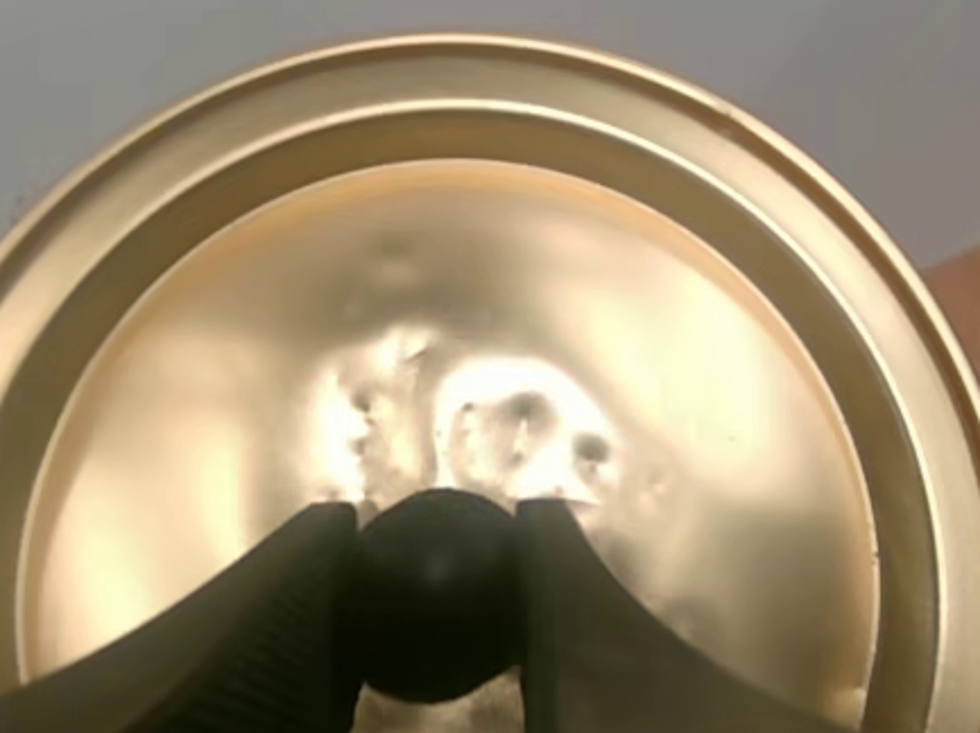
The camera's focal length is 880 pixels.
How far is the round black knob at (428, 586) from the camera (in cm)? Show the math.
Real span ≈ 2.7 cm
Opposite edges: (425, 492), (433, 700)
Span in pixels = √((433 - 425)² + (700 - 492)²) = 208 px
Distance = focal length · real span / span in pixels = 880 · 2.7 / 208 = 11.4 cm
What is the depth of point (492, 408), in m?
0.143
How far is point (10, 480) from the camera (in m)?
0.134
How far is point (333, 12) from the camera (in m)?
0.298
